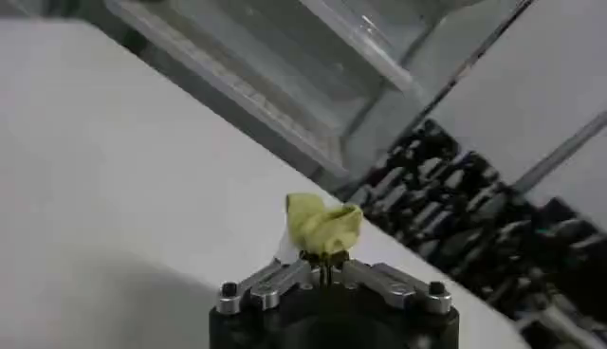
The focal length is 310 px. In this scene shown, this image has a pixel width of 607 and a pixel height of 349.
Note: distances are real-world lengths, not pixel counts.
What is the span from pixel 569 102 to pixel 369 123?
3.960 ft

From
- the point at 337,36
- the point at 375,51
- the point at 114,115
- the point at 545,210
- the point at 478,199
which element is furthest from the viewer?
the point at 545,210

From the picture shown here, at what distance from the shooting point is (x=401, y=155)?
4.339 feet

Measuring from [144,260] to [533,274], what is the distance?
1707mm

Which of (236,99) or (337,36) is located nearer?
(236,99)

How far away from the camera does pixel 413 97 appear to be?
1.03 meters

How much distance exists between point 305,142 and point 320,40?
49.4 cm

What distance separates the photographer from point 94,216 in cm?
26.7

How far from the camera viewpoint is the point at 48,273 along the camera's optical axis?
213 millimetres

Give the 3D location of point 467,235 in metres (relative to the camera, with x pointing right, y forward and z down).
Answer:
(0.788, 1.509, 0.276)

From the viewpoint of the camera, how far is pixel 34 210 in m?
0.24

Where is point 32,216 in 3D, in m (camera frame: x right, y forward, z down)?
(-0.205, 0.234, 0.029)

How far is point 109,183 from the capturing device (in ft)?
1.00

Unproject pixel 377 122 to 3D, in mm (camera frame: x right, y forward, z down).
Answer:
(270, 1165, -208)

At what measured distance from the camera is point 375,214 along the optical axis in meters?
1.24

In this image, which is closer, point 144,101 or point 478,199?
point 144,101

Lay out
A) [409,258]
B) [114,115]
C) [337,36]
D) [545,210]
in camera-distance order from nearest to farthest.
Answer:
[114,115] < [409,258] < [337,36] < [545,210]

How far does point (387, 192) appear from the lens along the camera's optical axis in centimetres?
124.8

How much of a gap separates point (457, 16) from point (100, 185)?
1.29 metres

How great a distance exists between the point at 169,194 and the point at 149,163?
0.05 metres

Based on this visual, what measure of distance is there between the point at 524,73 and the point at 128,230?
6.142 ft

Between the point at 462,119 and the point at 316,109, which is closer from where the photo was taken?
the point at 316,109

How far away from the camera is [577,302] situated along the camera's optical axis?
4.944 feet
